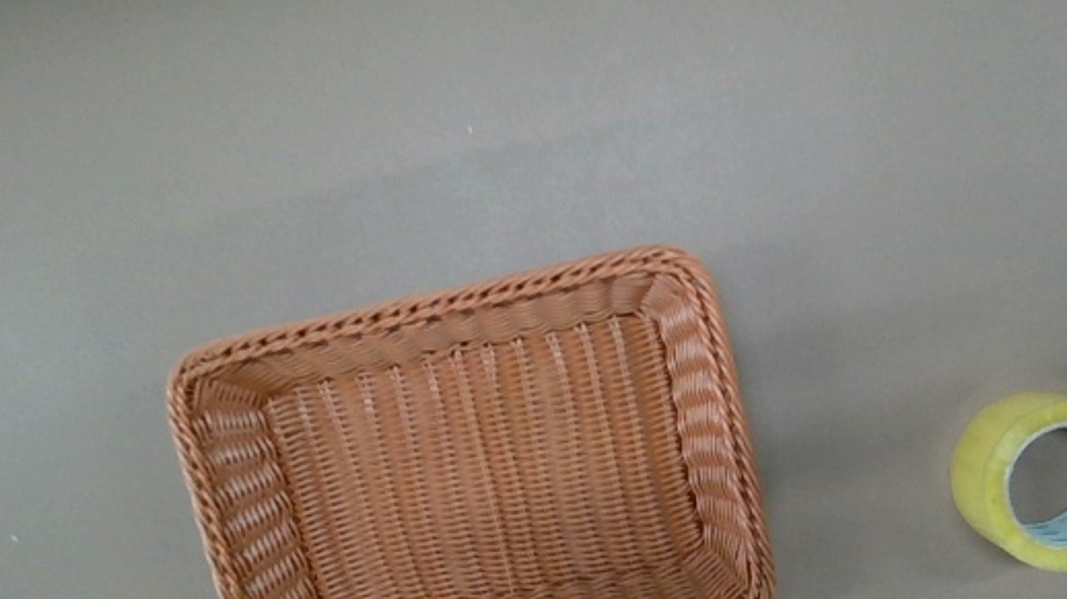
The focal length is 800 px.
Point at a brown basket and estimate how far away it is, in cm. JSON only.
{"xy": [209, 521], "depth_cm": 49.4}
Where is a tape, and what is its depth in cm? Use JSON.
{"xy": [1059, 482], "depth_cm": 53.9}
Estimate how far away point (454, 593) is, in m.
0.552
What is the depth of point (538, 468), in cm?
54.0
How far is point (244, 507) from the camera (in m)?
0.519
